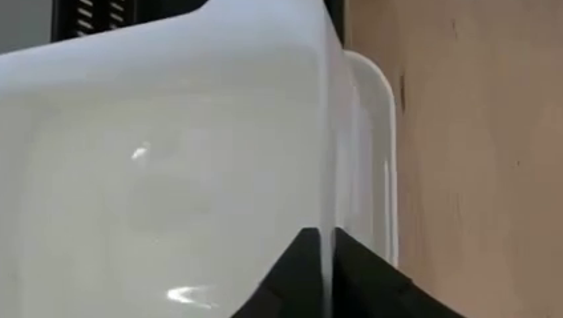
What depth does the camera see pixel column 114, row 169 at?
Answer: Approximately 200 mm.
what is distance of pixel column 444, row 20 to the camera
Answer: Roughly 281 mm from the viewpoint.
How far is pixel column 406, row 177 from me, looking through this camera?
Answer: 275 mm or so.
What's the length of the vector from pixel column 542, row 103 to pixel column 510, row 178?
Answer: 49 mm or so.
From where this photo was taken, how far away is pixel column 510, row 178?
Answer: Looks like 259 mm.
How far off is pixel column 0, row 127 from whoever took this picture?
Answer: Close to 206 mm.
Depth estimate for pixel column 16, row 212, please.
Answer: It's 208 mm away.
